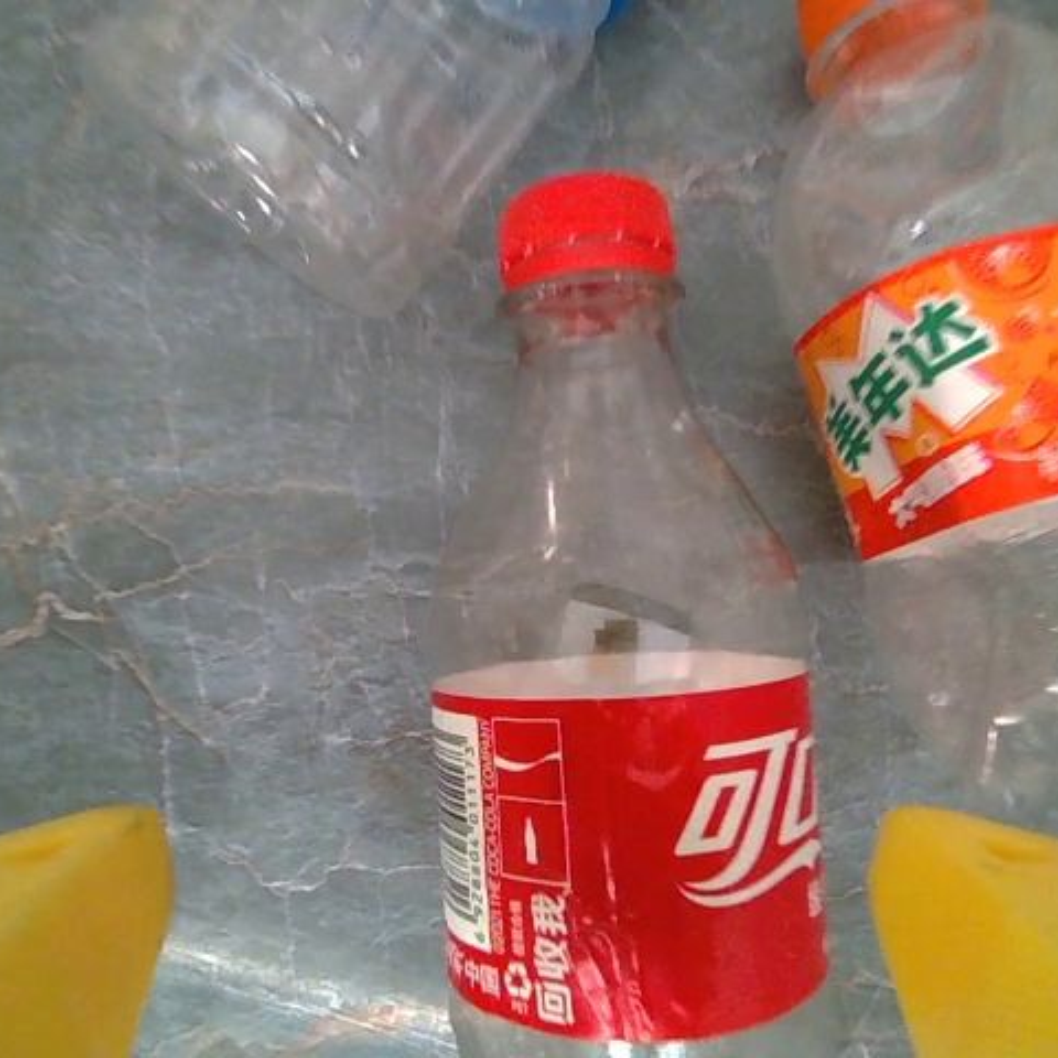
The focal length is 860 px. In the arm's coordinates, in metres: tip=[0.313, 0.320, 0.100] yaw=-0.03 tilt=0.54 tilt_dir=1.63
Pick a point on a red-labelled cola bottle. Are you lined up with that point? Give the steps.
Red-labelled cola bottle: at (624, 838)
Where the gripper would land: (530, 791)
Gap right in the image ≈ 0.013 m
Gap up in the image ≈ -0.005 m
Image right, in the arm's axes = (cos(yaw), sin(yaw)) = (cos(-0.03), sin(-0.03)) = (1.000, -0.030)
Image up, in the arm's axes = (-sin(yaw), cos(yaw)) = (0.030, 1.000)
Move = gap right · image right + gap up · image up = 0.013 · (1.000, -0.030) + (-0.005) · (0.030, 1.000) = (0.013, -0.005) m
Goal = tip + move = (0.313, 0.320) + (0.013, -0.005) = (0.326, 0.315) m
Length of the move = √(0.013² + (-0.005)²) = 0.014 m
Lined up (within 0.02 m)? 0.014 < 0.02, so yes
